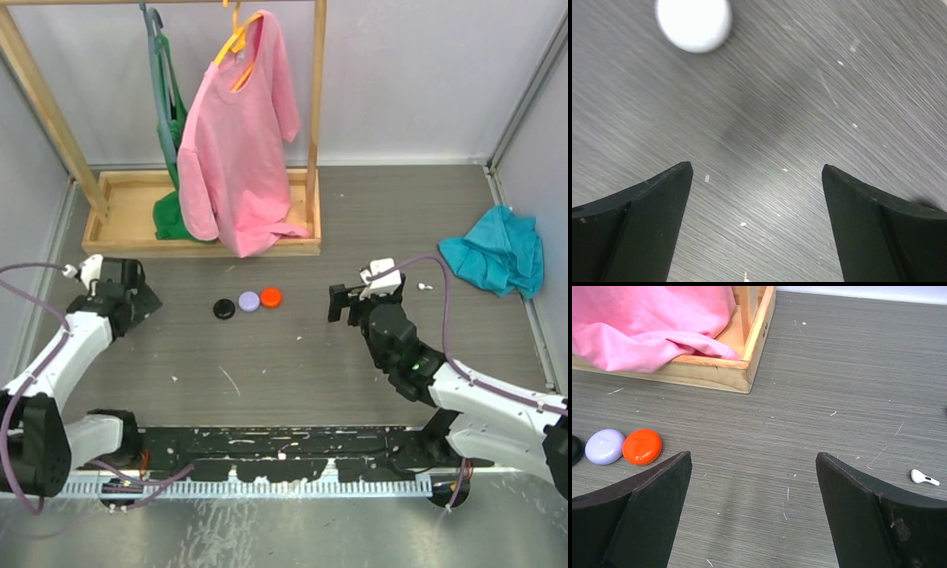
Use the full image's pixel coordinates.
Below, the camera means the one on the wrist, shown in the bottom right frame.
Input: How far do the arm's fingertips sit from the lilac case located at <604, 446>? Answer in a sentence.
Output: The Euclidean distance from the gripper fingertips to the lilac case located at <604, 446> is 23.9 centimetres.
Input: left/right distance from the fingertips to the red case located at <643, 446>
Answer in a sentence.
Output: The sideways correction needed to align the end effector with the red case located at <643, 446> is 14.2 centimetres to the left.
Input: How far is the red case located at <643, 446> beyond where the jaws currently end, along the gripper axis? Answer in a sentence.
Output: For the fingertips to be even with the red case located at <643, 446>, the arm must advance 8.8 centimetres.
